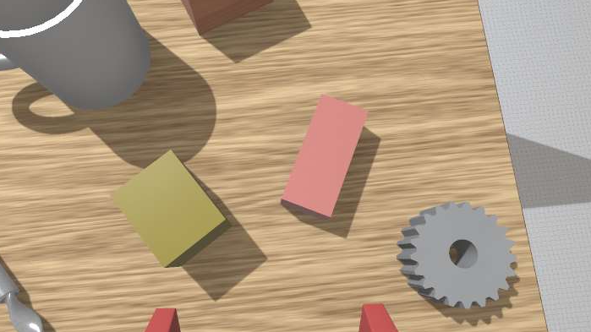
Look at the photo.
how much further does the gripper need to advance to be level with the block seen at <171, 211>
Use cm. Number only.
6.4
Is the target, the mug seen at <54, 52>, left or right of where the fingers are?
left
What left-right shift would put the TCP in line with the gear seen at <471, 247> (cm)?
right 11.1
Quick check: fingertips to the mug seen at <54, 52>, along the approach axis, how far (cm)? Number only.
9.0
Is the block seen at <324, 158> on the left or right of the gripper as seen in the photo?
right
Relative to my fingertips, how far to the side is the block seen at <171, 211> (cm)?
left 4.9
